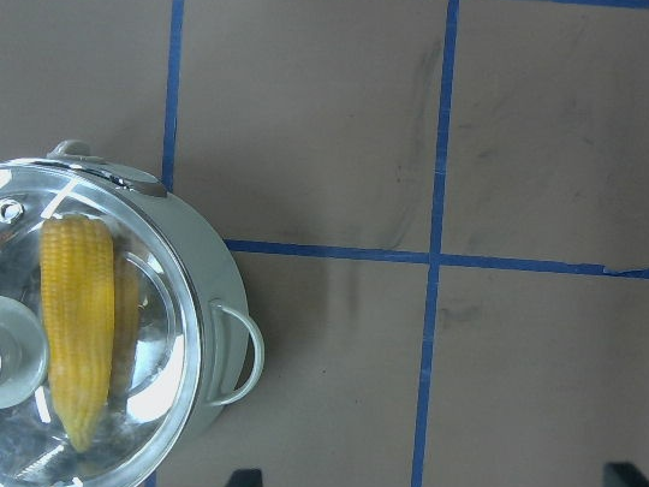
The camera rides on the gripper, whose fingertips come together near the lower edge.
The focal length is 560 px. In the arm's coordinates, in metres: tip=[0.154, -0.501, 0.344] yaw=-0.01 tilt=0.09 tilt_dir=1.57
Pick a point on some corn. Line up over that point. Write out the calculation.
Corn: pixel (73, 319)
Spot straight below the gripper: (402, 336)
Error right in the image ≈ -0.236 m
Error up in the image ≈ 0.029 m
Image right, in the arm's axes = (cos(yaw), sin(yaw)) = (cos(-0.01), sin(-0.01)) = (1.000, -0.010)
Image up, in the arm's axes = (-sin(yaw), cos(yaw)) = (0.010, 1.000)
Move = error right · image right + error up · image up = -0.236 · (1.000, -0.010) + 0.029 · (0.010, 1.000) = (-0.236, 0.031) m
New position = tip + move = (0.154, -0.501) + (-0.236, 0.031) = (-0.082, -0.470) m
Distance to move = √((-0.236)² + 0.031²) = 0.238 m
Lined up to begin with (within 0.02 m)? 0.238 ≥ 0.02, so no
